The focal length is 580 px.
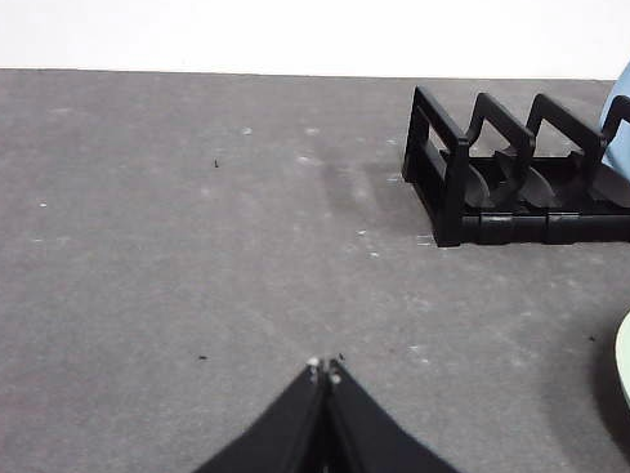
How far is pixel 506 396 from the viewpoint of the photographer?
0.956 ft

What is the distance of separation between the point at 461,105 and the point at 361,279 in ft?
1.281

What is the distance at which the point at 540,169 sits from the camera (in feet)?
1.689

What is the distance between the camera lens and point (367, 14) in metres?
0.730

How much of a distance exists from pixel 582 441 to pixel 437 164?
0.761ft

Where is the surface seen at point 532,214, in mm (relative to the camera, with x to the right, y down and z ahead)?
(157, -16, 421)

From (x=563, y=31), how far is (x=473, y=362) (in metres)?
0.614

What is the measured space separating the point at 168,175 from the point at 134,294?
163mm

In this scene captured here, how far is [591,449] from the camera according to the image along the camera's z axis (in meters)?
0.265

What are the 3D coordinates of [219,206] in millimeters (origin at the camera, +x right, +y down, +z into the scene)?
(-72, -22, 443)

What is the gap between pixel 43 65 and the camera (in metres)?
0.713

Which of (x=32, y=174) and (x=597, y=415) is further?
(x=32, y=174)

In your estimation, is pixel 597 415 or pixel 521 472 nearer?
pixel 521 472

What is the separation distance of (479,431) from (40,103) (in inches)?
21.27

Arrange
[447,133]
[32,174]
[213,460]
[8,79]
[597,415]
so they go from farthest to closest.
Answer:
[8,79] > [32,174] > [447,133] > [597,415] > [213,460]

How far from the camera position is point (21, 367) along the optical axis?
291 mm

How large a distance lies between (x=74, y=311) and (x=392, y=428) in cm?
27.7

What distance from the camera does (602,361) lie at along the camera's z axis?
317 millimetres

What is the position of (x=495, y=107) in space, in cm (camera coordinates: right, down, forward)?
(13.5, -9.7, 44.3)

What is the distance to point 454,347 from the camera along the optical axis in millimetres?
321

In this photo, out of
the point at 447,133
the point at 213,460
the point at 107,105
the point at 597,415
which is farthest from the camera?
the point at 107,105

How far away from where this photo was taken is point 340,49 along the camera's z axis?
0.746 m

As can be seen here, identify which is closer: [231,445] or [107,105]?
[231,445]
